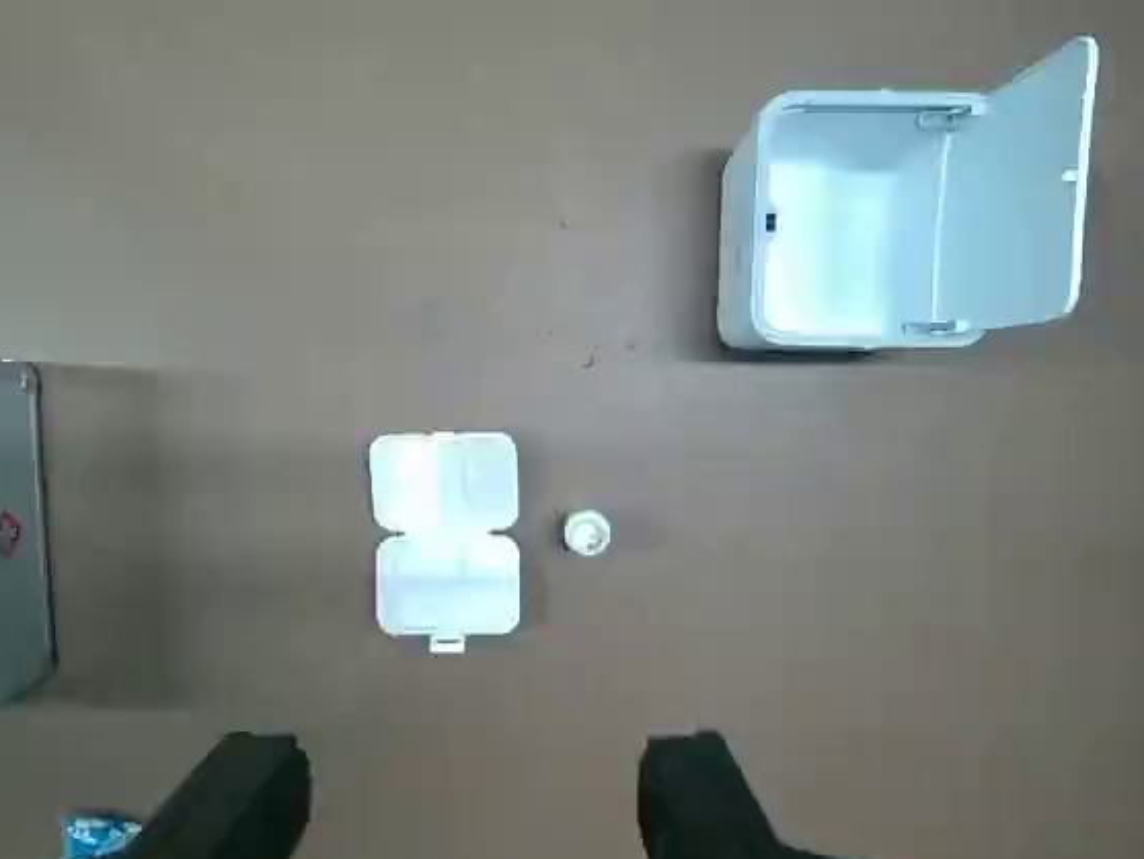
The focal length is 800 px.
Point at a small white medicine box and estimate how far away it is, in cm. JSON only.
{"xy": [442, 535], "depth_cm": 61.0}
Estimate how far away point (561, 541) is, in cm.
62.4
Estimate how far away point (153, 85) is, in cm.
57.6
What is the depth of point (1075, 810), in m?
0.654
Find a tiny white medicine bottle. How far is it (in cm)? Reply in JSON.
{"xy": [586, 535], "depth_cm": 57.5}
